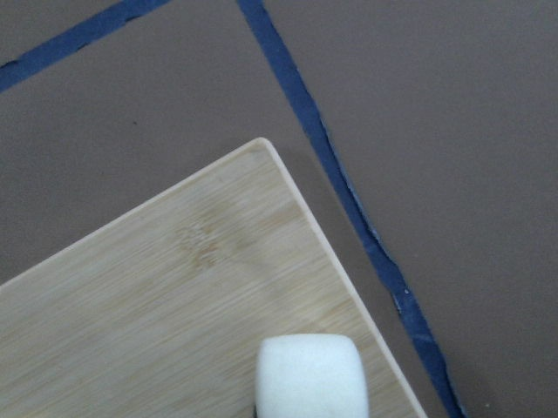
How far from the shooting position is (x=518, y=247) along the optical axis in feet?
0.564

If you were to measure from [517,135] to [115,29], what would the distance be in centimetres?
17.7

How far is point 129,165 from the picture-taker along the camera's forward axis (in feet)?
0.563

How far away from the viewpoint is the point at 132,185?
6.75 inches

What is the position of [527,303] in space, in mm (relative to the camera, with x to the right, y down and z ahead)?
(106, 39, 172)

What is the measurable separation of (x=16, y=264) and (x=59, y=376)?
51mm

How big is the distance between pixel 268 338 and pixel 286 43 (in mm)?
121

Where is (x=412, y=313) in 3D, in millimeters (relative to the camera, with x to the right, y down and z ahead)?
(56, 43, 171)

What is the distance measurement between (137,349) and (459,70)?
0.174 metres

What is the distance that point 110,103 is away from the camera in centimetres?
17.2

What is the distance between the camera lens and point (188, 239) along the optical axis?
156mm

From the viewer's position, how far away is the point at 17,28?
0.563ft

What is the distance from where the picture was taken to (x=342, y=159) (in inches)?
6.76

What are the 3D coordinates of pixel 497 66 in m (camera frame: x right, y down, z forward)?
(0.093, -0.062, 0.172)

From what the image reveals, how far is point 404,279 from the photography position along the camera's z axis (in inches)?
6.74

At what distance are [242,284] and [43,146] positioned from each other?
0.340 feet

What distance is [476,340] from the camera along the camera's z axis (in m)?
0.172

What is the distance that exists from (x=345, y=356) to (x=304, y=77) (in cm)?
11.2
